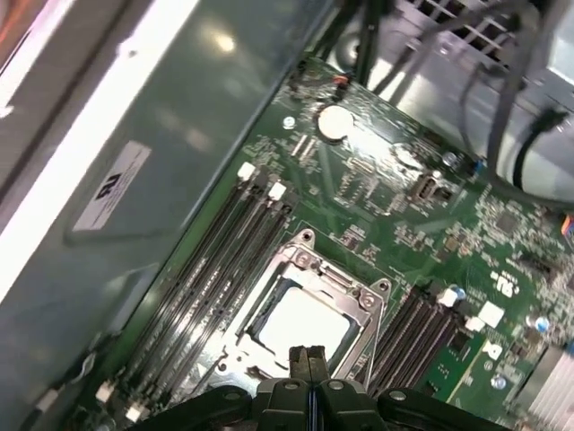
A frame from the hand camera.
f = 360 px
Checking: how far is the cpu at (305, 323) from my camera right now?
Answer:
8.2 inches
Can you tell how far the spot at pixel (410, 254) is from the camera?
Answer:
8.6 inches
is the spot at pixel (193, 119) further away than 7 inches from cam
True or false?
Answer:
false
